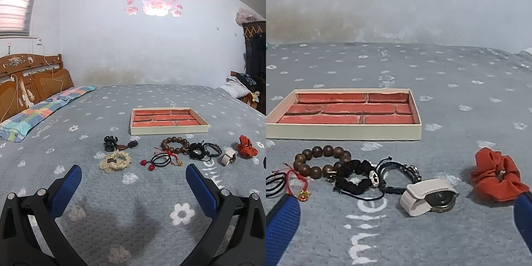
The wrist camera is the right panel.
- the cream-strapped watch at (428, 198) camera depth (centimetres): 32.7
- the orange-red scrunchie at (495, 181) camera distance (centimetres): 32.8
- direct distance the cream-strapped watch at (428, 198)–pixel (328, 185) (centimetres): 14.6
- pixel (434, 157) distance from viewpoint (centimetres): 44.5
